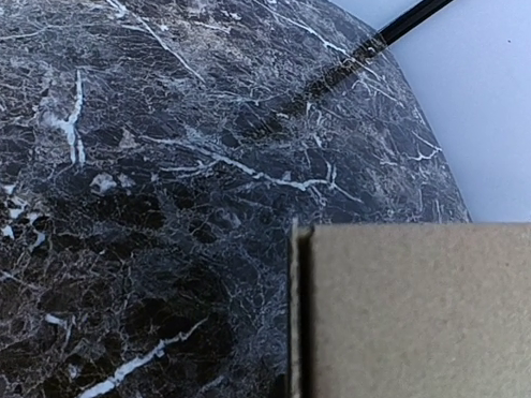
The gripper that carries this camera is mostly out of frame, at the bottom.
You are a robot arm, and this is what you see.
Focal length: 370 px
hand lateral shift for the box located at (462, 337): 0.021 meters right
hand-cam up/down offset from the gripper axis to the box located at (462, 337): 0.049 meters up
